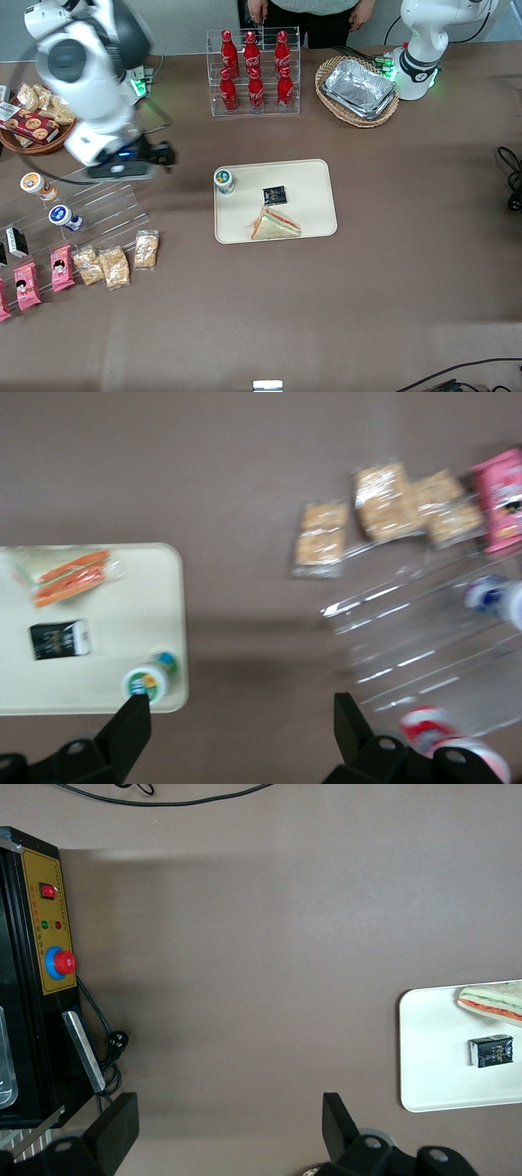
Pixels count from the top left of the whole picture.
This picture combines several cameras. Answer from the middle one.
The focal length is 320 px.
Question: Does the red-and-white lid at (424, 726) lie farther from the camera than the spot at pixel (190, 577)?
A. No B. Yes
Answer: A. No

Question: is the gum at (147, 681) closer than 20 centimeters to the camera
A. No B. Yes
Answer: A. No

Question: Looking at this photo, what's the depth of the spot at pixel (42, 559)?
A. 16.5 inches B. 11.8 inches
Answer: A. 16.5 inches

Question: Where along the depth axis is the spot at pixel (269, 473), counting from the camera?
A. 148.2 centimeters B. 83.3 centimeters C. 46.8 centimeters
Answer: C. 46.8 centimeters

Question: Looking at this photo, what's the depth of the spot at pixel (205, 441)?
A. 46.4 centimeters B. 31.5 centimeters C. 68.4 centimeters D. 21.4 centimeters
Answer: A. 46.4 centimeters

